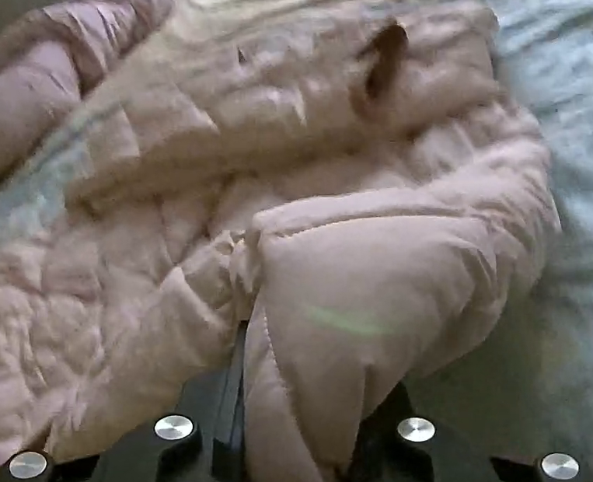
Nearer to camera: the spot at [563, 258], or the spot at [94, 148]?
the spot at [563, 258]

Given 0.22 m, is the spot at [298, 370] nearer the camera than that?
yes

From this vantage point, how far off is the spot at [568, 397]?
about 0.192 m

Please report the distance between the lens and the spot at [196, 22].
about 1.202 m

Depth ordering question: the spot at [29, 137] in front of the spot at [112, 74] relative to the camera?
yes

